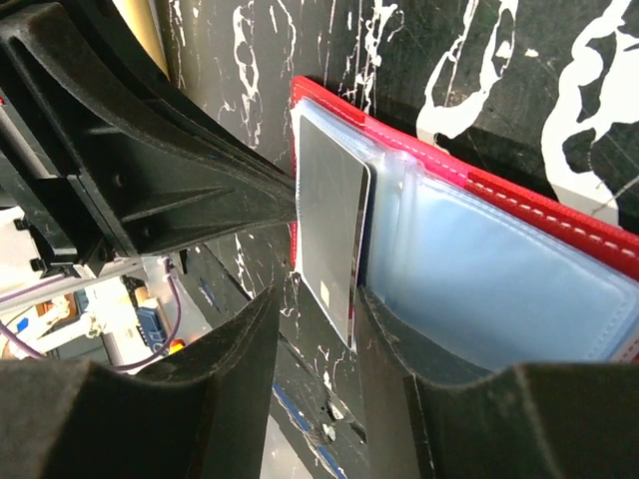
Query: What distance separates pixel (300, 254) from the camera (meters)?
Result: 0.199 meters
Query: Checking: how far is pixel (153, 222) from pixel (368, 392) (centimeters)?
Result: 13.0 centimeters
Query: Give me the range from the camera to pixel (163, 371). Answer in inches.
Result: 2.7 inches
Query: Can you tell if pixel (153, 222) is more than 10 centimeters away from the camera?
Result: yes
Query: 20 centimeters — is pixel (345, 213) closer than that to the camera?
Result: yes
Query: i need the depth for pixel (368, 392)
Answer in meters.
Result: 0.105 meters
